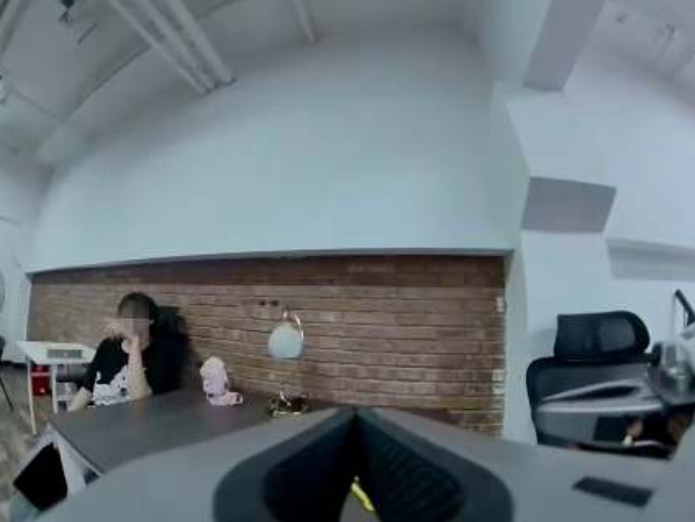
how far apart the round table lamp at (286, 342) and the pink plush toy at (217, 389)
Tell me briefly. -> I get 434 mm.
